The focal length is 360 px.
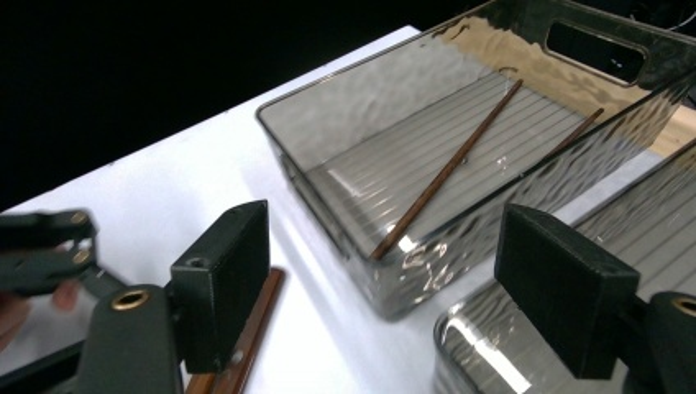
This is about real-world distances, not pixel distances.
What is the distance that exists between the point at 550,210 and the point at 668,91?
0.094m

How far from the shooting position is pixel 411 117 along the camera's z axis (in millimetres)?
330

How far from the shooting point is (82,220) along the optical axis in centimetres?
18.4

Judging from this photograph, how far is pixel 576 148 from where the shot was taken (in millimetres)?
190

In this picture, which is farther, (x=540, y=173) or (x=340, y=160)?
(x=340, y=160)

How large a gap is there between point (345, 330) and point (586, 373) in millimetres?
163

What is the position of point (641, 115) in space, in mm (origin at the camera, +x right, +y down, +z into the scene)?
(175, -48, 211)

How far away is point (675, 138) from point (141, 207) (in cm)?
43.9

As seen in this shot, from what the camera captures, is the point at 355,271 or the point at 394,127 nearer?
the point at 355,271

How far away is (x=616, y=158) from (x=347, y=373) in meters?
0.227

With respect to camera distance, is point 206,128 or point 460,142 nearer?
point 460,142

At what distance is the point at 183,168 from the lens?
34.0 cm

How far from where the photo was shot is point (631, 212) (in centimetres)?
20.3

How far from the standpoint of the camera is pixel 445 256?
0.190 meters

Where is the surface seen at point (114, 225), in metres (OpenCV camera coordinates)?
(-0.201, 0.025, 0.305)

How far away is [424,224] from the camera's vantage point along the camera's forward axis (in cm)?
25.7

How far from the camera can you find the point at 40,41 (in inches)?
16.02
